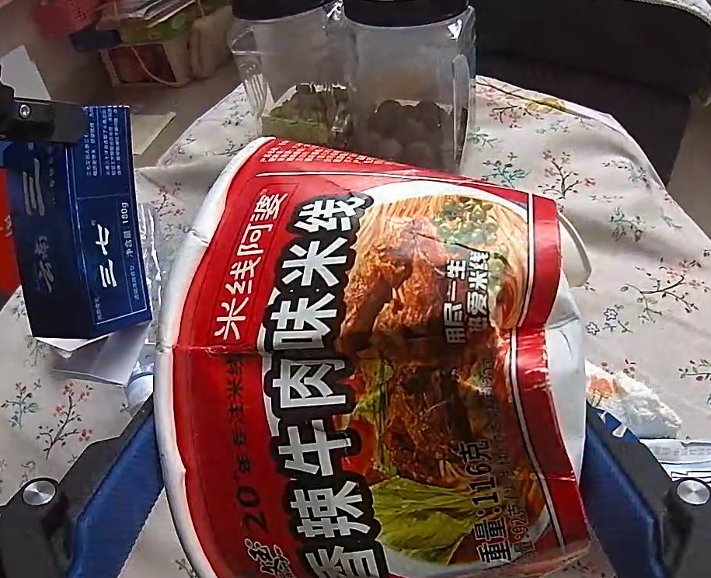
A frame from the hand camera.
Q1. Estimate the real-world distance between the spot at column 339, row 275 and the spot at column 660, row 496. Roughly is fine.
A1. 8 cm

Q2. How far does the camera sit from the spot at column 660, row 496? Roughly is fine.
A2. 7 cm

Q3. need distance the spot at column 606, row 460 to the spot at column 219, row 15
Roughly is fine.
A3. 134 cm

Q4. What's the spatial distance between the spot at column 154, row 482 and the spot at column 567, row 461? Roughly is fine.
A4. 9 cm

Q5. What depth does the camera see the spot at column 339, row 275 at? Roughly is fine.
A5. 9 cm

